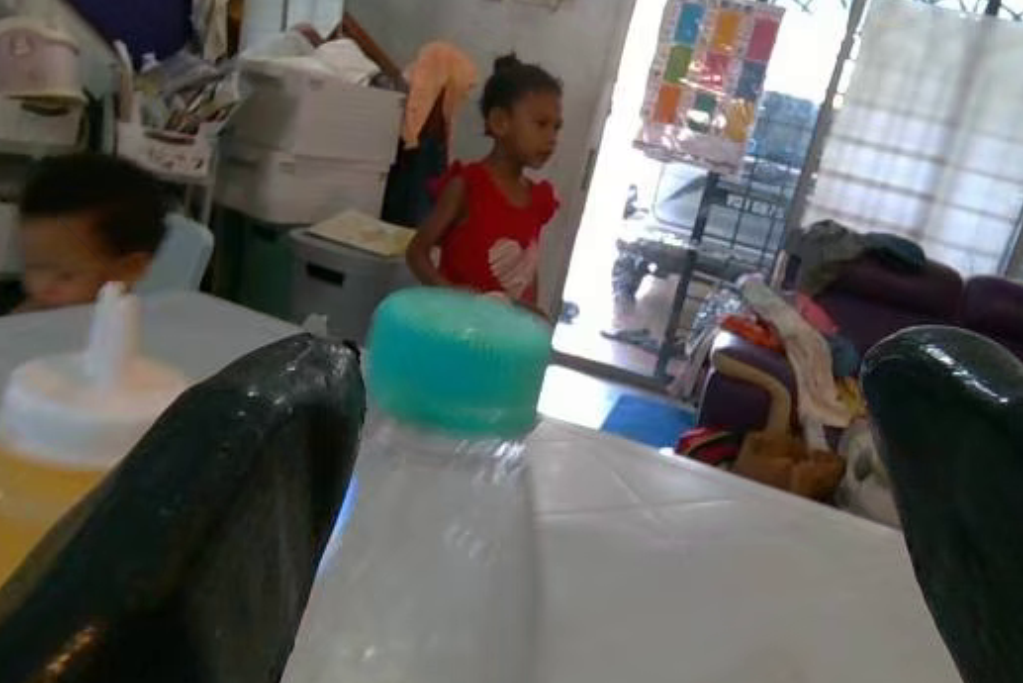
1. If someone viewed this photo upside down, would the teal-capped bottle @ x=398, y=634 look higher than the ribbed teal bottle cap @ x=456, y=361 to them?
yes
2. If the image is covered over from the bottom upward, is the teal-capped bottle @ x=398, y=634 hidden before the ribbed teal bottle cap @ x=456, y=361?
yes
